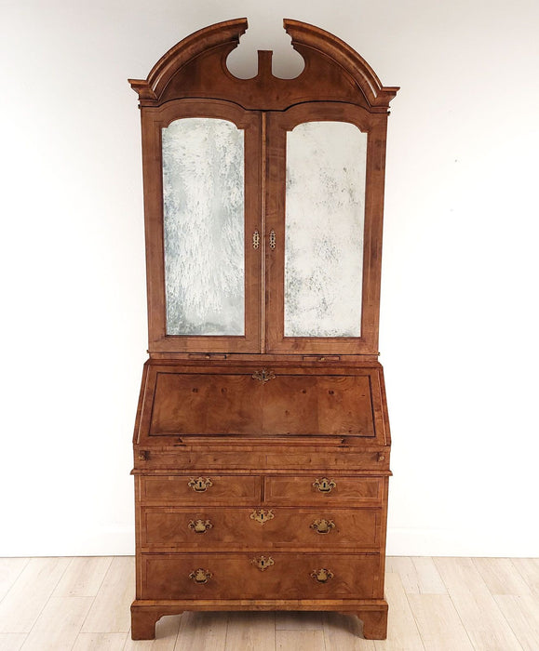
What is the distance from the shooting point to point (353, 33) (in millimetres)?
2807

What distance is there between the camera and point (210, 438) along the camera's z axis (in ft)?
7.80

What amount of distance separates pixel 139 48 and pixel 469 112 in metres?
1.51

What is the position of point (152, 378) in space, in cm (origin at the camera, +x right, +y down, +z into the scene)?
(-46, 21, 249)

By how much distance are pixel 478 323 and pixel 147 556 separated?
182 cm

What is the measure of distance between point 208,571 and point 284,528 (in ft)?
1.12

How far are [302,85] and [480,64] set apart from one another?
3.25 feet

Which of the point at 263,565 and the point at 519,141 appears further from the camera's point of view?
the point at 519,141

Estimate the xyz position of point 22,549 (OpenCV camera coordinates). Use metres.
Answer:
(-1.21, 1.10, 3.10)

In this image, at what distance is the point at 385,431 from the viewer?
241 cm

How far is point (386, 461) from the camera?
2.41 metres

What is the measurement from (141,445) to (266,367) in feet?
1.87

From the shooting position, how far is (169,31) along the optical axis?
2.79 metres

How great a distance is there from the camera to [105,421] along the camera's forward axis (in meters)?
3.08

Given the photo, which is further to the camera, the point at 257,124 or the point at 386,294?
the point at 386,294

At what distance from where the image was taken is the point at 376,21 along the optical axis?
9.19ft

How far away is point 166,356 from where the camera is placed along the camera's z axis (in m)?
2.54

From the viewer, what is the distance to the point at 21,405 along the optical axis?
3055mm

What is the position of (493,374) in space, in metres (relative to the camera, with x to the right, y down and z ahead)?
(1.09, 0.24, 3.06)

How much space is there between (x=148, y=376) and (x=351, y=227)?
99cm
